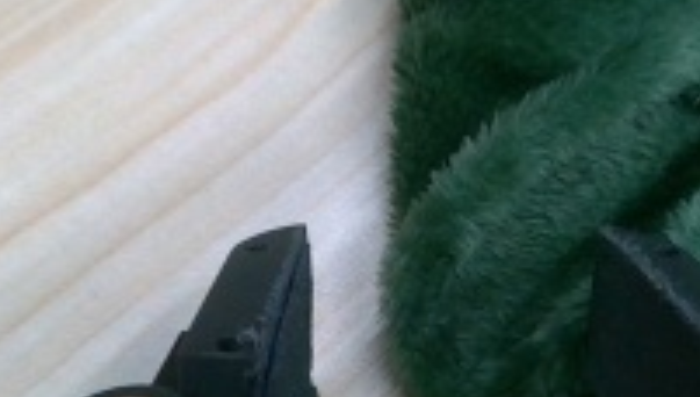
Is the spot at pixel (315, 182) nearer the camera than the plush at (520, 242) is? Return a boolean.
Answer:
False
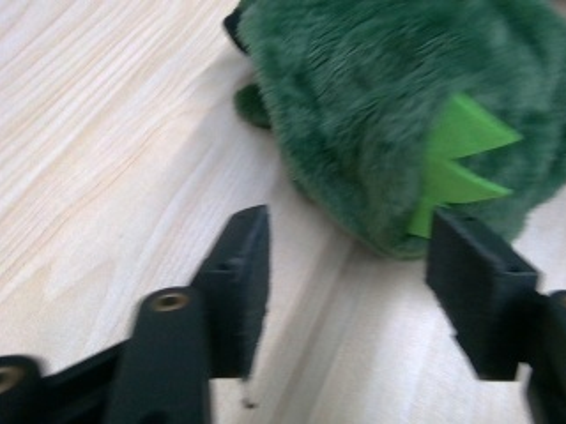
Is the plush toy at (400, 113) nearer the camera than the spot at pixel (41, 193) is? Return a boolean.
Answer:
True
